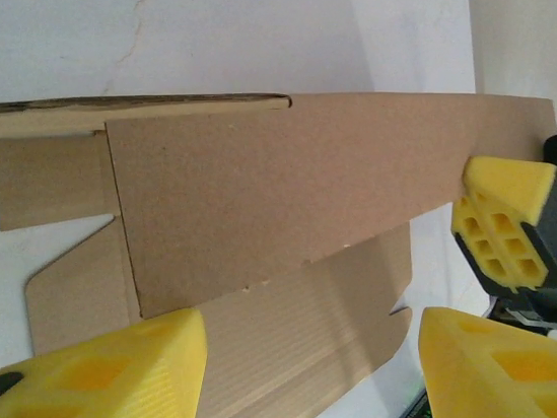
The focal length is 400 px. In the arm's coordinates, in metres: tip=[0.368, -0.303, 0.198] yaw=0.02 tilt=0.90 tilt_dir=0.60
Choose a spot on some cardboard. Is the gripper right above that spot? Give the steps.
Cardboard: at (49, 180)
Going straight down, the gripper lands at: (78, 246)
Error right in the picture ~ -0.013 m
Error up in the picture ~ 0.036 m
Picture right, in the arm's axes = (cos(yaw), sin(yaw)) = (cos(0.02), sin(0.02)) = (1.000, 0.020)
Picture up, in the arm's axes = (-sin(yaw), cos(yaw)) = (-0.020, 1.000)
Move = error right * picture right + error up * picture up = -0.013 * (1.000, 0.020) + 0.036 * (-0.020, 1.000) = (-0.014, 0.036) m
Goal = tip + move = (0.368, -0.303) + (-0.014, 0.036) = (0.354, -0.267) m
Length of the move = sqrt((-0.014)**2 + 0.036**2) = 0.039 m
Lined up (within 0.02 m)? 0.039 >= 0.02, so no
